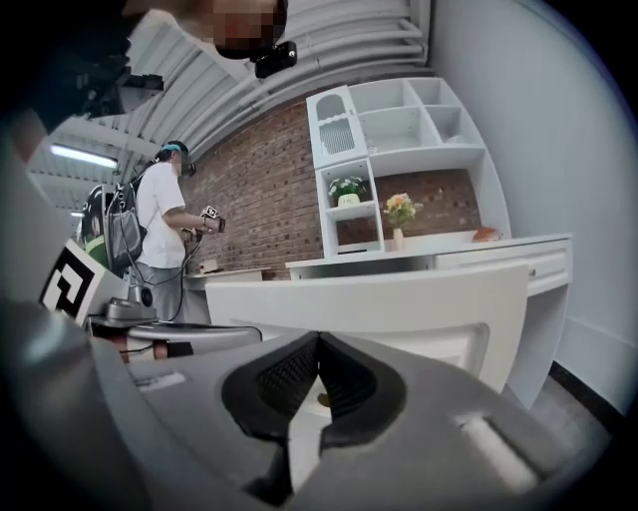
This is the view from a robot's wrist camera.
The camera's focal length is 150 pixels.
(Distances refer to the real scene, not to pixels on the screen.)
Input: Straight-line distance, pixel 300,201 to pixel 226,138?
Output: 1.58 m
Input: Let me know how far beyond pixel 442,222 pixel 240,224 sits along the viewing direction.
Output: 0.53 m
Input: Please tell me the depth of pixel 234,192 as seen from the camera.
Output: 1.38 m
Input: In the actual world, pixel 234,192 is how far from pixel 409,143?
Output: 1.61 m
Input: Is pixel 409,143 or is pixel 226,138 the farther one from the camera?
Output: Pixel 226,138
